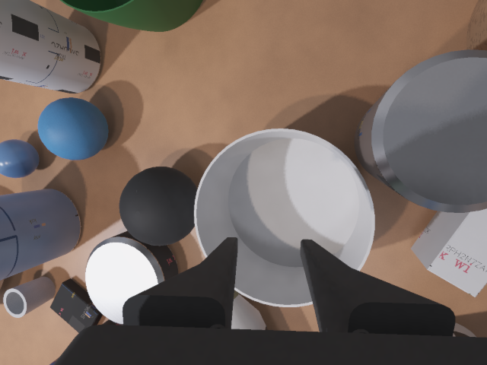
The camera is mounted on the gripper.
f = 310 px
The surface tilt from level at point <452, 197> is 0 degrees.
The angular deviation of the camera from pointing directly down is 17 degrees.
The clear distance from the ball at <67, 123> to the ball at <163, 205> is 5 centimeters.
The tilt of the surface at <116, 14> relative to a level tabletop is 87 degrees.
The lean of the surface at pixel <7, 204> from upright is 0 degrees.
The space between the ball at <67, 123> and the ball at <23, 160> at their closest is 4 centimeters.
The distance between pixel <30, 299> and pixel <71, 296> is 4 centimeters.
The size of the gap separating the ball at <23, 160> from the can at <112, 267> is 11 centimeters.
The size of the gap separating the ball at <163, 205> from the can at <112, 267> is 1 centimeter.
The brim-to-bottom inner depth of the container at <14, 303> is 3 centimeters.
